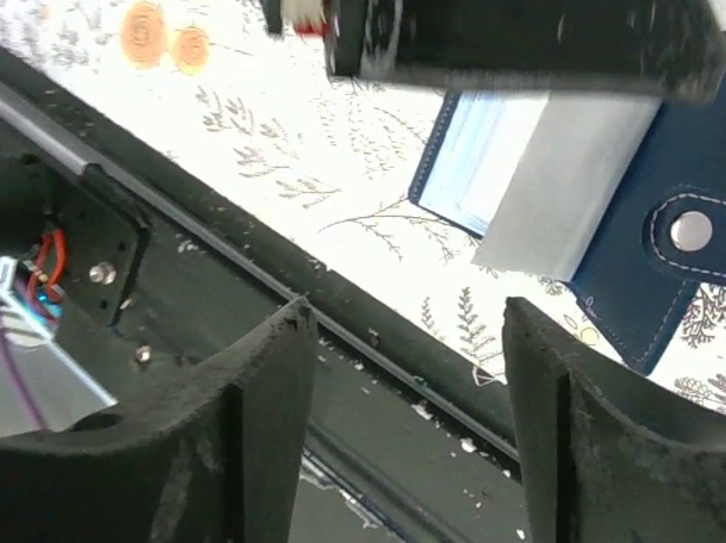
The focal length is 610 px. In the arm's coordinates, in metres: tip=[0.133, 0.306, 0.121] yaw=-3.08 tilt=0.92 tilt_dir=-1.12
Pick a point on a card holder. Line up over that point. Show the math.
Card holder: pixel (693, 230)
Going straight down, the gripper lands at: (528, 273)
Gap right in the image: about 0.061 m
Gap up in the image: about 0.018 m
Image right, in the arm's axes = (cos(yaw), sin(yaw)) = (cos(-3.08), sin(-3.08)) = (-0.998, -0.062)
Image up, in the arm's axes = (-sin(yaw), cos(yaw)) = (0.062, -0.998)
Move = gap right * image right + gap up * image up = 0.061 * (-0.998, -0.062) + 0.018 * (0.062, -0.998) = (-0.060, -0.022) m
Target = tip + move = (0.133, 0.306) + (-0.060, -0.022) = (0.073, 0.284) m
Length of the move = sqrt((-0.060)^2 + (-0.022)^2) = 0.064 m
Already lined up (within 0.02 m)? 0.064 >= 0.02, so no
